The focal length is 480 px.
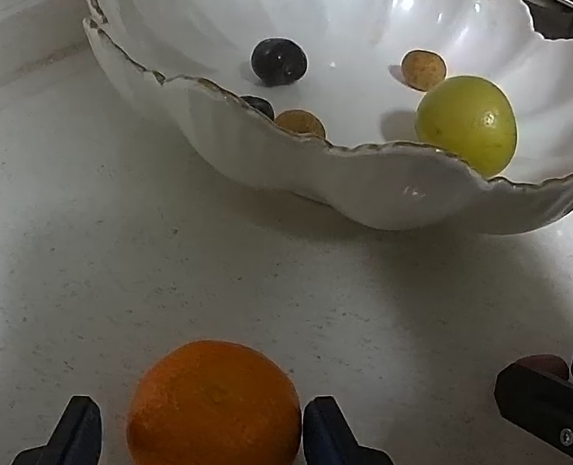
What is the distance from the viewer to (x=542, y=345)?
0.174m

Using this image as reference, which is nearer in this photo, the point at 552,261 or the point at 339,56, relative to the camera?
the point at 552,261

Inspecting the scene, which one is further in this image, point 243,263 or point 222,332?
point 243,263

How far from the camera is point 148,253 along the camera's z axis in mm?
176

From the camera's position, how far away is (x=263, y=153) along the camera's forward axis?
0.142 meters

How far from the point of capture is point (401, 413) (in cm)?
14.6

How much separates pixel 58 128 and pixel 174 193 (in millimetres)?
82

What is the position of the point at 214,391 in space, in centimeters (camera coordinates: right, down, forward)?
(-1.6, 3.7, 10.7)

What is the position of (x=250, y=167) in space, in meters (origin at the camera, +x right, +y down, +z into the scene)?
(-0.011, -0.021, 0.155)

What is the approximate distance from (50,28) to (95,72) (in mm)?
46

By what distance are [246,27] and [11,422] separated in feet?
0.847

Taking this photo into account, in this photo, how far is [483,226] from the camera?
0.168m

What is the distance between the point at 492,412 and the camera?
151mm

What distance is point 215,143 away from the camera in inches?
5.85

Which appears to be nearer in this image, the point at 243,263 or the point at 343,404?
the point at 343,404

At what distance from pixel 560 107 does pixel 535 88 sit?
0.085 ft

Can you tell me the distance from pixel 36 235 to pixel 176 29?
5.62 inches

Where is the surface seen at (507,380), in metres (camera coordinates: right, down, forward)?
(0.073, 0.045, 0.138)

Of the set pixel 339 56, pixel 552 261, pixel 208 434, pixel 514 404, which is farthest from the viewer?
pixel 339 56

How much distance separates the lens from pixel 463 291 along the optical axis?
186mm

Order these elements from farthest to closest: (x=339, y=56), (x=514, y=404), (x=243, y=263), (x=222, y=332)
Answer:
(x=339, y=56) → (x=243, y=263) → (x=222, y=332) → (x=514, y=404)

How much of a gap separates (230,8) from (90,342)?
0.747 feet

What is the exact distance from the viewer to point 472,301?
0.184 meters
